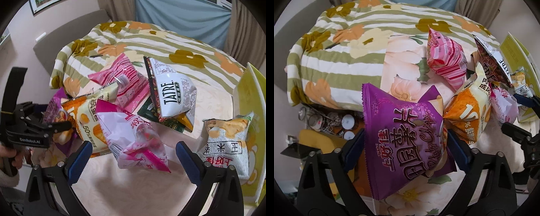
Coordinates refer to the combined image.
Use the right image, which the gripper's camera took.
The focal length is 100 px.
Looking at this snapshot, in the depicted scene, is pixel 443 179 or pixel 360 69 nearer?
pixel 443 179

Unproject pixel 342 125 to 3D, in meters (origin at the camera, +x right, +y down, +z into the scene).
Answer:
(-0.610, 0.220, 0.807)

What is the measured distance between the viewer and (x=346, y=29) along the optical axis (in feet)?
1.798

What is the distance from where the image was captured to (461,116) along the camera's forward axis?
10.0 centimetres

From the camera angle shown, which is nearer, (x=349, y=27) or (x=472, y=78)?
(x=472, y=78)

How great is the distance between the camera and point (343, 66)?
0.455 metres

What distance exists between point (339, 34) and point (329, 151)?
0.817m

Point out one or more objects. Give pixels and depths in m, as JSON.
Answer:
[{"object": "green-striped flowered quilt", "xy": [340, 50], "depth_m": 0.485}, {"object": "orange-and-cream chip bag", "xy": [468, 114], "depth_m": 0.100}, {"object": "floral-clothed table", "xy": [402, 54], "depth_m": 0.224}]

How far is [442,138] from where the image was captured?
0.100 m

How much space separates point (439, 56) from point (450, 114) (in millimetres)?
89

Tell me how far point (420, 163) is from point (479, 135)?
0.355ft

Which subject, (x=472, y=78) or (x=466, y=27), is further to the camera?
(x=466, y=27)

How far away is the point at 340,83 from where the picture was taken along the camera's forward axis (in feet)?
1.437

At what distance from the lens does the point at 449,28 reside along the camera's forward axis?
23.38 inches

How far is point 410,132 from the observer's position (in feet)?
0.317

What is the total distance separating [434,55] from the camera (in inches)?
5.27

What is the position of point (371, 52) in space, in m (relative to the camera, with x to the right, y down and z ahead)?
(-0.194, -0.271, 0.491)

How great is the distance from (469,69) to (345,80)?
52.3cm
